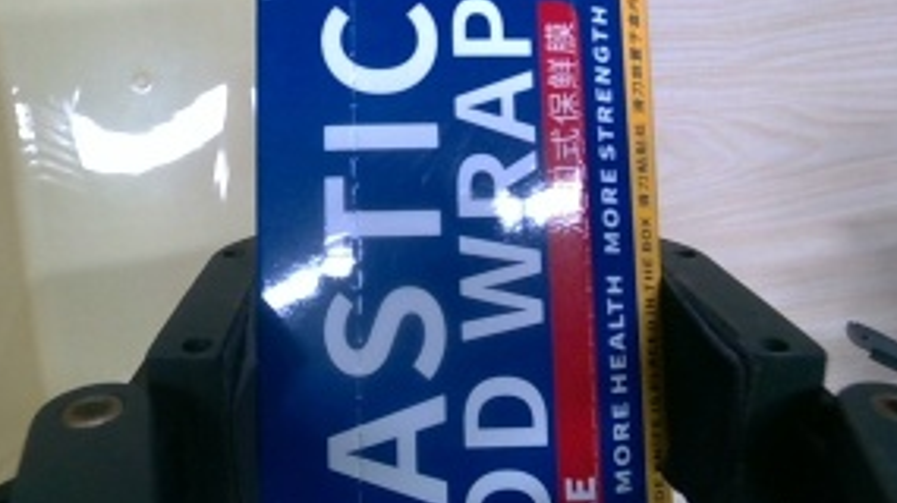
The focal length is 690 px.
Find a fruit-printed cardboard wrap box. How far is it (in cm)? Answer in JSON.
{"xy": [464, 498], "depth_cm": 8.2}
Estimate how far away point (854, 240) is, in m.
0.464
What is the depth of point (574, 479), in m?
0.083
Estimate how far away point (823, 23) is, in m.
0.451
